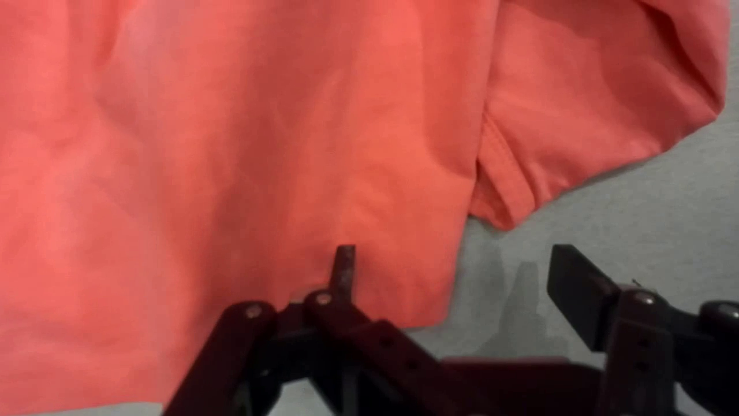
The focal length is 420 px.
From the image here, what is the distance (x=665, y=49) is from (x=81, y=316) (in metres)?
0.240

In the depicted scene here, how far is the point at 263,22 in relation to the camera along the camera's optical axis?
0.123 metres

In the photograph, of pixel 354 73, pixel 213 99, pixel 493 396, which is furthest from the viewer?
pixel 354 73

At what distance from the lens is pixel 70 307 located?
0.546ft

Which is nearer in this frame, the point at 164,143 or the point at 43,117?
the point at 164,143

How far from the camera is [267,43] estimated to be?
126 mm

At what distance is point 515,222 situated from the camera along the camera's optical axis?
0.158 meters

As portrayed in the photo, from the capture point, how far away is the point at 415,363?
87mm

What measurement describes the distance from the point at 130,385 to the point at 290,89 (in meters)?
0.140

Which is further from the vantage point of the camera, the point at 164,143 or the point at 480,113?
the point at 480,113

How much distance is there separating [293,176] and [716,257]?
17.4cm

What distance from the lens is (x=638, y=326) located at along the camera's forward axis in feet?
0.323

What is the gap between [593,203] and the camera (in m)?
0.171

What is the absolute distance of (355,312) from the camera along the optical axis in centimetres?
11.2

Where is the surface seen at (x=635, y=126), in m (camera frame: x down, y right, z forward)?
(-0.030, 0.098, 0.157)

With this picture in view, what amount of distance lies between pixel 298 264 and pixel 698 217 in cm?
16.1

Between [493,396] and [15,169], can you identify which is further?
[15,169]

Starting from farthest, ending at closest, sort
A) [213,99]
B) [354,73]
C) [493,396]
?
1. [354,73]
2. [213,99]
3. [493,396]

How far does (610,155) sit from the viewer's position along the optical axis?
155mm

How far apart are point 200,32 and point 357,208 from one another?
0.074 metres

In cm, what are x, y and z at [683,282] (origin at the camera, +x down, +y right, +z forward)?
(3.1, 13.0, 17.6)

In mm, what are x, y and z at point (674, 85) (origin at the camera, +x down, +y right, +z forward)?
(-43, 107, 149)

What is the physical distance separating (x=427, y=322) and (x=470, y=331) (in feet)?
0.091
